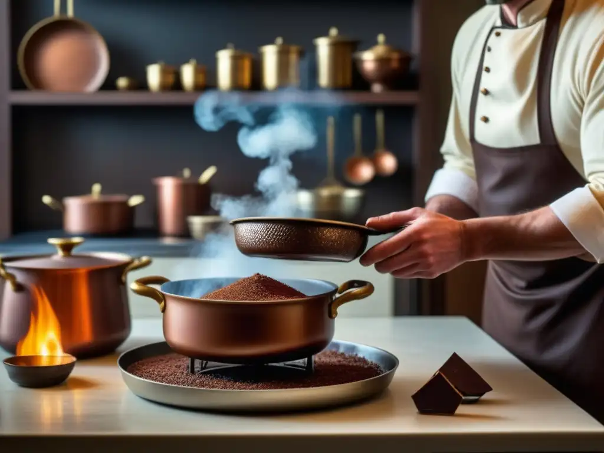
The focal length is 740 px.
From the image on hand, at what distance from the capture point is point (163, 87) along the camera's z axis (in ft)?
10.6

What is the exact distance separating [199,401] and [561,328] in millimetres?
952

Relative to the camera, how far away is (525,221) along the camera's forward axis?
4.54ft

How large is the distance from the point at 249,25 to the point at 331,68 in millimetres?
554

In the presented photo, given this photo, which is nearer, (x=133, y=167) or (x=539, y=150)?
(x=539, y=150)

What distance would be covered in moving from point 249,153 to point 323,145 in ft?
1.16

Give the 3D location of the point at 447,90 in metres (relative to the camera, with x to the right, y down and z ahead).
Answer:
(0.63, -0.59, 3.20)

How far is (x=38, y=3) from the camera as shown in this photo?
3.48m

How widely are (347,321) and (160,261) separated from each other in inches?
56.3

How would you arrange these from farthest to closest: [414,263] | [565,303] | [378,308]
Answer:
[378,308] > [565,303] > [414,263]

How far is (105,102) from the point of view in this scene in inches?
126

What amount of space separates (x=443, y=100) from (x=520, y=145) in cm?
152

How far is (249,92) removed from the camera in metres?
3.17

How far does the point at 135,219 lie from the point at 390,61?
54.8 inches

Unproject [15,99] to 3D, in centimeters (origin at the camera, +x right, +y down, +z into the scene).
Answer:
(-124, -55, 323)

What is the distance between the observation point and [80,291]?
1.28 meters

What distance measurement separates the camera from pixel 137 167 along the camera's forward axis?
3525 mm

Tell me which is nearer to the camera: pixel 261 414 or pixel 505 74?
pixel 261 414

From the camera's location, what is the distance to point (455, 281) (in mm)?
3133

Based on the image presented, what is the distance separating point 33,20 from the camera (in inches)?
137

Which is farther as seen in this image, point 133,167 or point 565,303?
point 133,167

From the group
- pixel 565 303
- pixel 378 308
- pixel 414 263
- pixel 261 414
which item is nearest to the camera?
pixel 261 414

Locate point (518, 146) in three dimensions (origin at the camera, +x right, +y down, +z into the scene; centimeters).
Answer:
(50, -19, 173)
